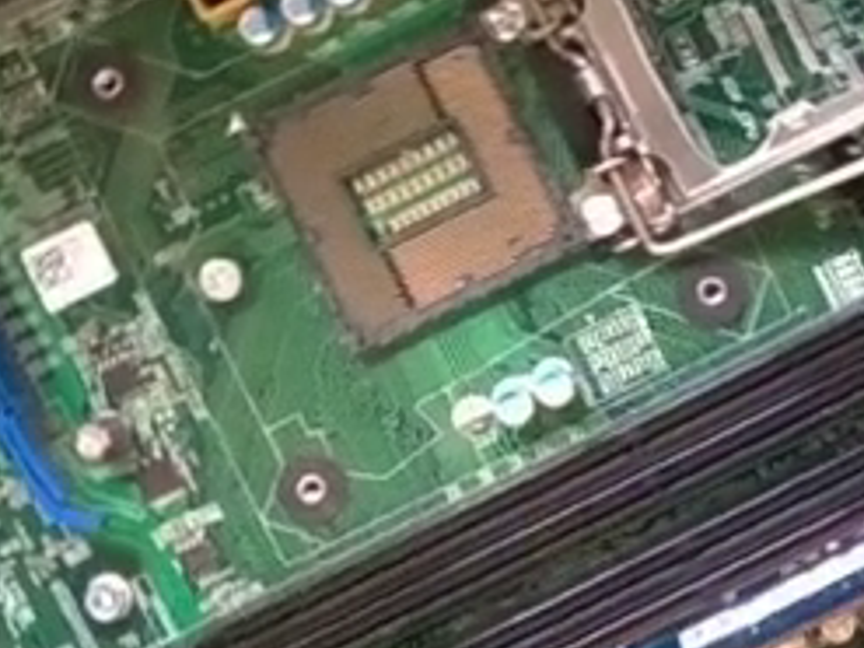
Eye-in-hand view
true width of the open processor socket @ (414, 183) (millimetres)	40
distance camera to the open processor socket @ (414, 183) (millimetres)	229
